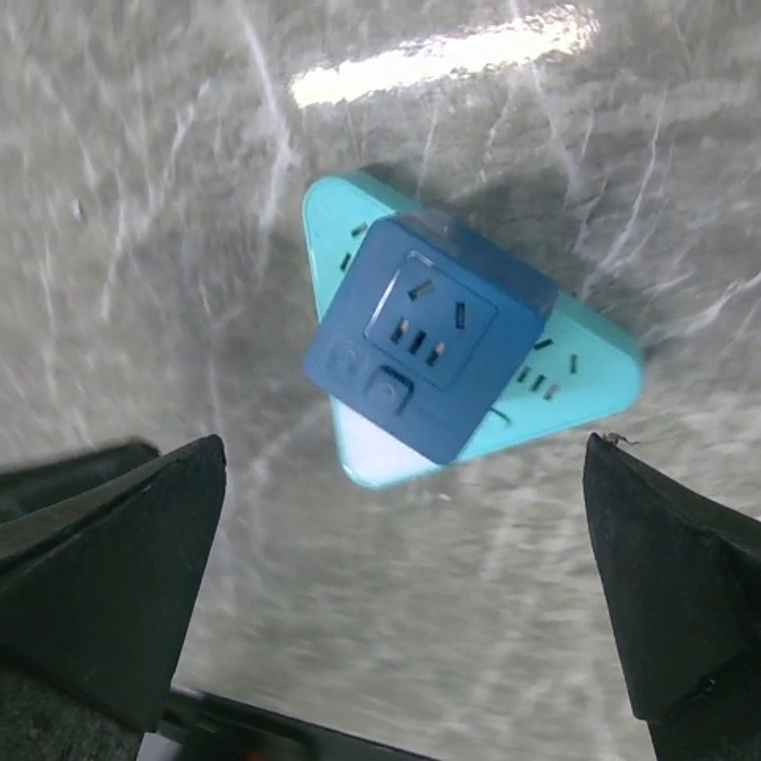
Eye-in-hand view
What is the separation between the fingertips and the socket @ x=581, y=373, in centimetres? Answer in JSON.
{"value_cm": 10.7}
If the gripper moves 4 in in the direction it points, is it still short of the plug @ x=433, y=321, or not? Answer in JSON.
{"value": false}
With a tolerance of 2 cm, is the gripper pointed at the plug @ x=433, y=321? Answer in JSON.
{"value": true}
